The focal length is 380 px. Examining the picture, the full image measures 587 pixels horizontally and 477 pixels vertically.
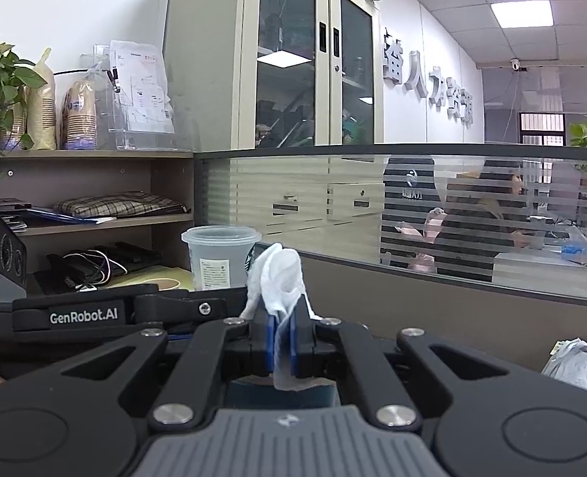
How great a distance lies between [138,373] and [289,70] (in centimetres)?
113.5

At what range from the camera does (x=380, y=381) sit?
2.66 inches

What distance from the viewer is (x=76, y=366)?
68 mm

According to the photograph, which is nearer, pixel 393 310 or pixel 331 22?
pixel 393 310

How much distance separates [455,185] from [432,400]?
1.800 ft

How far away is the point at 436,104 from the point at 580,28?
1.817 meters

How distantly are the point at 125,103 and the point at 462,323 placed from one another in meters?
0.926

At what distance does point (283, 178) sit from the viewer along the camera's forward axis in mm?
809

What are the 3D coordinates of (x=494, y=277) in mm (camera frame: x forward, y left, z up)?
(528, -311, -64)

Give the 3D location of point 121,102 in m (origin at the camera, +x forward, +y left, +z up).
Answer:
(0.874, 0.450, 0.349)

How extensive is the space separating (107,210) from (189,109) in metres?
0.386

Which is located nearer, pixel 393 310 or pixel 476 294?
pixel 476 294

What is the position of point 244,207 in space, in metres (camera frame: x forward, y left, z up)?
(0.917, 0.118, 0.075)

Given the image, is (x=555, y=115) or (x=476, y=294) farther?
(x=555, y=115)

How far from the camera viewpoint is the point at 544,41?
296.4 cm

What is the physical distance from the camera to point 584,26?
2360 mm

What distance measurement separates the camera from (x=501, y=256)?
20.38 inches

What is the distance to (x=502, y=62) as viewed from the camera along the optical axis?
3865mm

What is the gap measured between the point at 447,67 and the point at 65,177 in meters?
3.483

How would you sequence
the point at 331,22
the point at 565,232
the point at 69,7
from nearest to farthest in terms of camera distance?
1. the point at 565,232
2. the point at 69,7
3. the point at 331,22

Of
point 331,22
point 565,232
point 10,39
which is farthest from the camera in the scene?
point 331,22

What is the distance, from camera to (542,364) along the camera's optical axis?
46.8 centimetres

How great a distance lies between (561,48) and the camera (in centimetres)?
302.8
